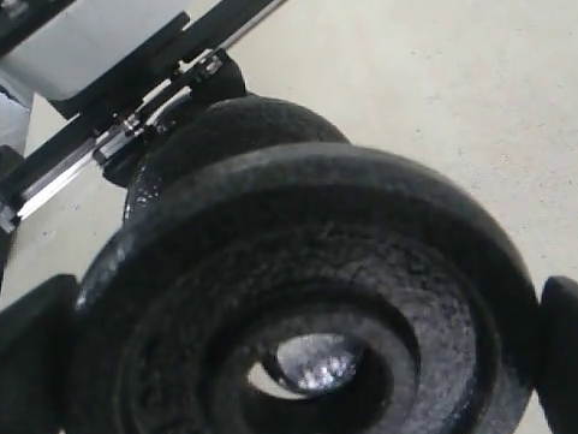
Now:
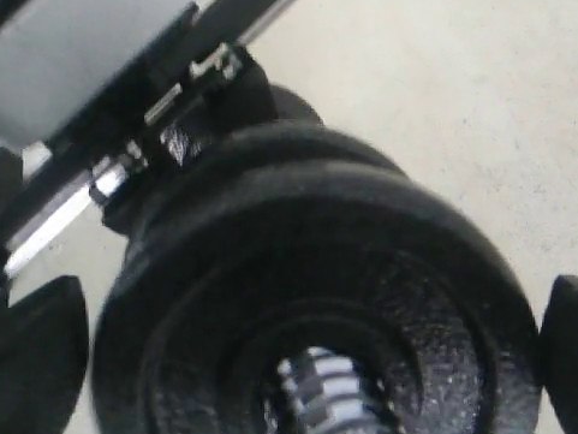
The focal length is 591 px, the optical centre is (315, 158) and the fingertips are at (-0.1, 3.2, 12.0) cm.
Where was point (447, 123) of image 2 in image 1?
[403, 131]
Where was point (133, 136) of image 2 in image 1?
[133, 111]
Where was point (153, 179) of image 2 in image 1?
[146, 143]
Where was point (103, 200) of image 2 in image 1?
[104, 161]
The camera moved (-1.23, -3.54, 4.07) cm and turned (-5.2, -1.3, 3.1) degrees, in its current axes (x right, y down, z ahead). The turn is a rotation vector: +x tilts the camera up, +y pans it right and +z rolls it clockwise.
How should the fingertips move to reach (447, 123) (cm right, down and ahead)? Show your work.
In image 1: (403, 131)
Lens distortion: small
Corrected for the turn = (403, 131) rotated by (5.2, 1.3, -3.1) degrees = (415, 72)
Parallax in y = 72 - 123 = -51 px
Pixels from centre = 72 - 158 = -86 px
Depth = (focal length × move down - pixels from centre × move ahead) / parallax = (591 × (-3.54) - (-86) × 4.07) / (-51) = (-2092.14 - (-350.02)) / (-51) = -1742.12 / (-51) = 34.2 cm
Right of the camera = (x - centre x) × depth / focal length = (447 - 315) × 34.2 / 591 = 7.6 cm
Down from the camera = (y - centre y) × depth / focal length = (123 - 158) × 34.2 / 591 = -2.0 cm
From the fingertips = (right, down, depth) - fingertips = (7.6, -2.0, 34.2) - (-0.1, 3.2, 12.0) = (7.7, -5.2, 22.2) cm
Is that point where the fingertips would close? no
